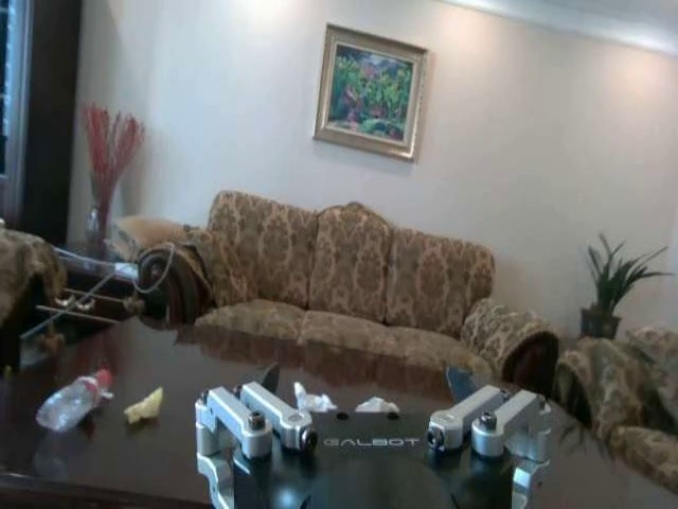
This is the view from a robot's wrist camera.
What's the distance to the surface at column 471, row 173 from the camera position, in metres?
~2.742 m

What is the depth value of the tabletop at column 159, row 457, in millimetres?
~658 mm

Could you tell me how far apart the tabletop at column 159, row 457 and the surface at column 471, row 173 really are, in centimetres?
~262.7 cm

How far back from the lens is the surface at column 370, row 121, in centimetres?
~269.3 cm

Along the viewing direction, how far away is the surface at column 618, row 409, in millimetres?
~1510 mm

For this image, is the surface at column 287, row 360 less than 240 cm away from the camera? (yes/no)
yes

